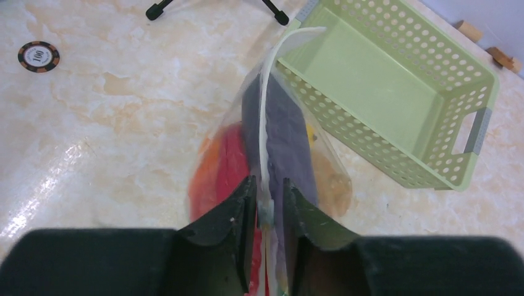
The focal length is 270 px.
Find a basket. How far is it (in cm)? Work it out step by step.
Location: (390, 84)
Edges: (347, 145), (438, 29)
Span in the image = sqrt((438 - 347)**2 + (145 - 29)**2) = 147 px
Physical span ~ 21.8 cm
Distance from the camera = focal length * physical span / span in the image = 270 * 21.8 / 147 = 40.0 cm
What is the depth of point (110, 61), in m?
0.334
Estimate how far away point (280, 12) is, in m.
0.397
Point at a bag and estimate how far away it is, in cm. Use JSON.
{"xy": [278, 142], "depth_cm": 16.3}
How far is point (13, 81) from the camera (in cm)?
30.0
